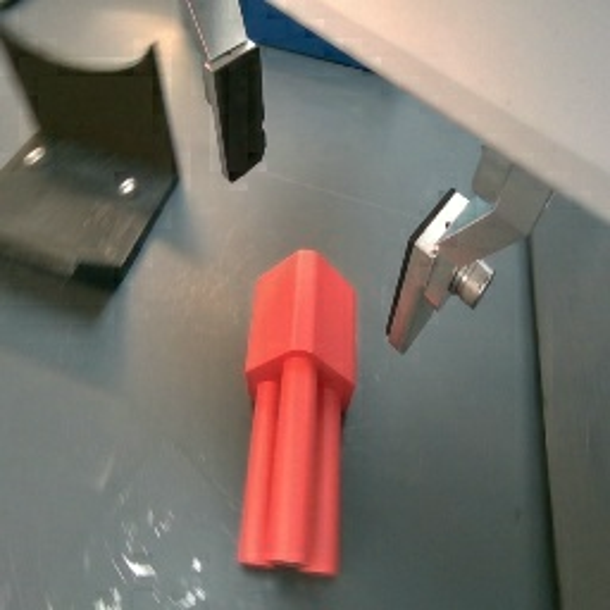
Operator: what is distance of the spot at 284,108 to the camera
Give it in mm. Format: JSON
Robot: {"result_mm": 326}
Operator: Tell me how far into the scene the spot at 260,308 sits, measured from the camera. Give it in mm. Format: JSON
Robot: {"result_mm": 184}
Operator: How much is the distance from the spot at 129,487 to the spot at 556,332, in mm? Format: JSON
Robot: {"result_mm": 235}
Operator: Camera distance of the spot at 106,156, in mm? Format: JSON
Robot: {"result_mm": 273}
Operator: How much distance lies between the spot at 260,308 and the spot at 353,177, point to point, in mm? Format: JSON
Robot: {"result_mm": 141}
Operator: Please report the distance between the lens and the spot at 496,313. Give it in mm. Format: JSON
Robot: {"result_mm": 231}
